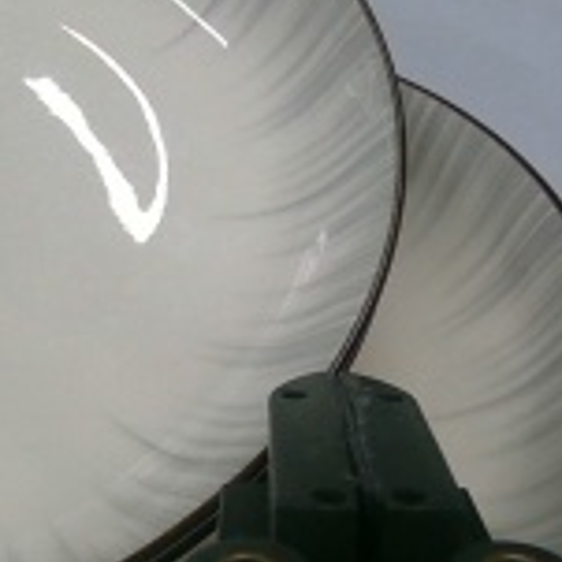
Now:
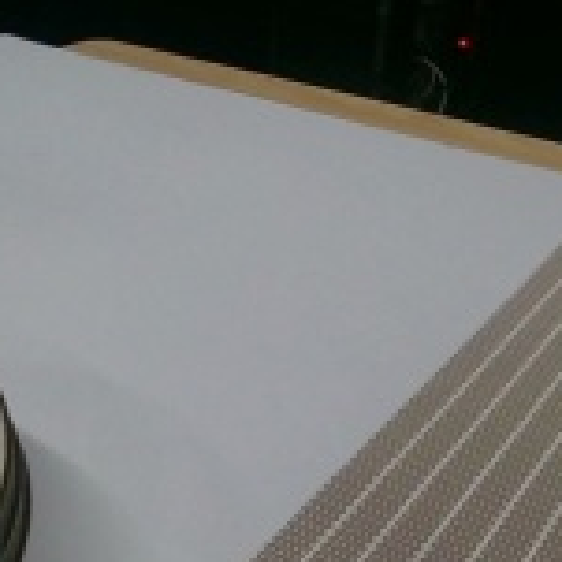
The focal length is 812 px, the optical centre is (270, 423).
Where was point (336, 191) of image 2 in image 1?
out of view
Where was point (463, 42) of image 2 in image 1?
out of view
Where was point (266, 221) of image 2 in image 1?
out of view
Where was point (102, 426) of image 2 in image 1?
out of view
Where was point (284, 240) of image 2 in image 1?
out of view
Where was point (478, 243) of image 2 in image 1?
out of view
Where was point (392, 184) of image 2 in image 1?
out of view
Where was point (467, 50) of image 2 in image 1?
out of view
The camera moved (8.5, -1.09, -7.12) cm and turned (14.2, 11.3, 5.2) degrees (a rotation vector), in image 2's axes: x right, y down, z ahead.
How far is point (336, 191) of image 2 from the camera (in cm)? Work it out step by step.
Match in image 1: out of view, so can't triangulate
Estimated depth ≈ 41.9 cm
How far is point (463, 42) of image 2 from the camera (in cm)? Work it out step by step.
Match in image 1: out of view, so can't triangulate
Estimated depth ≈ 185.3 cm
